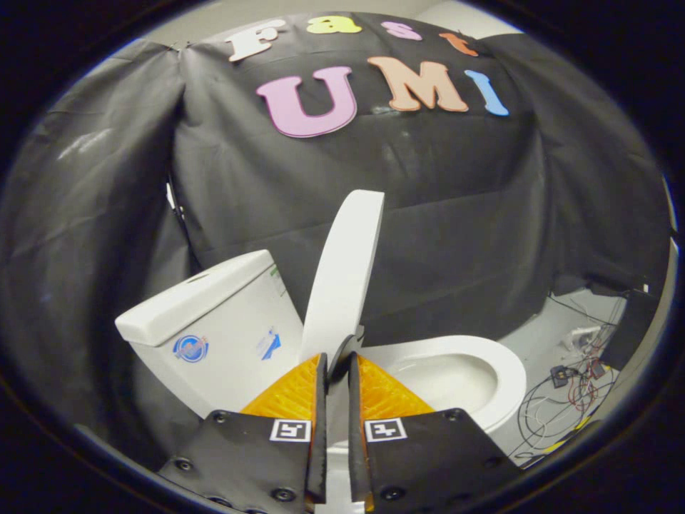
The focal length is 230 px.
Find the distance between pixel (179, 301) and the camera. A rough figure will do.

Approximately 24 cm.

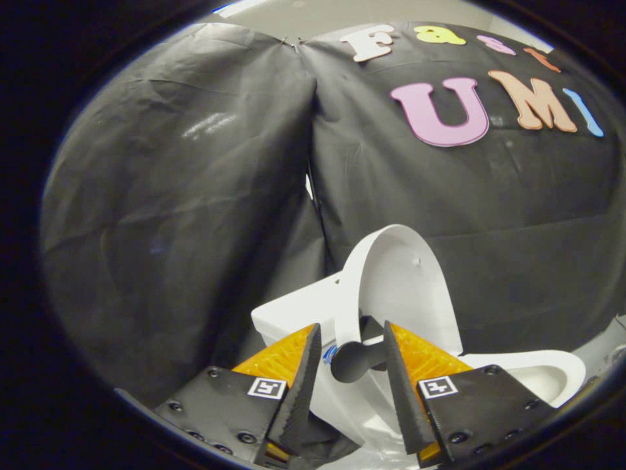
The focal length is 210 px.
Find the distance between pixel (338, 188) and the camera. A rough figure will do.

Approximately 67 cm.

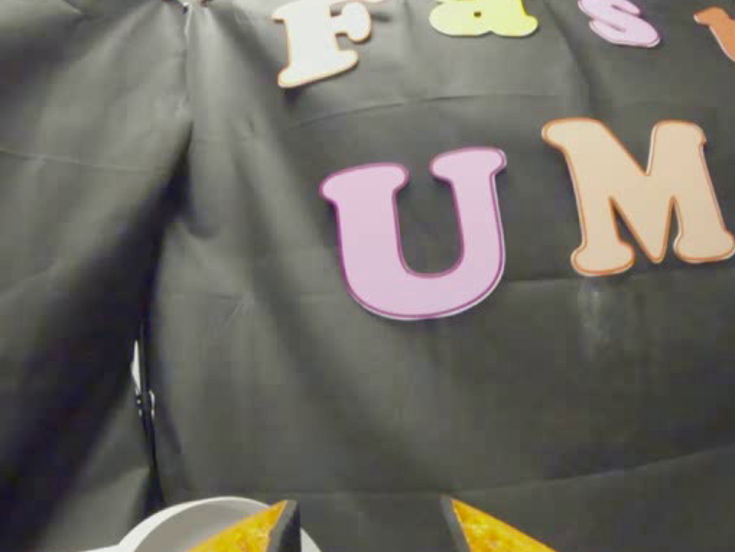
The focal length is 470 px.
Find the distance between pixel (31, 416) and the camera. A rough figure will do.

Approximately 49 cm.

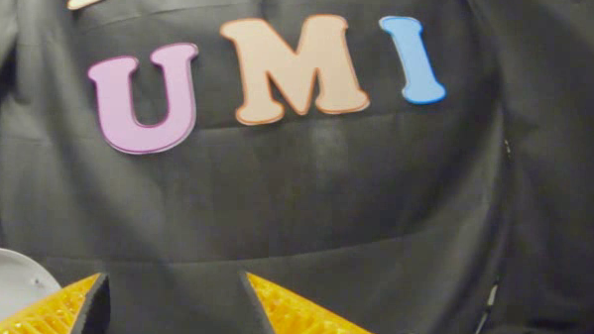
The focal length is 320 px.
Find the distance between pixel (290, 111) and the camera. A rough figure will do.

Approximately 77 cm.

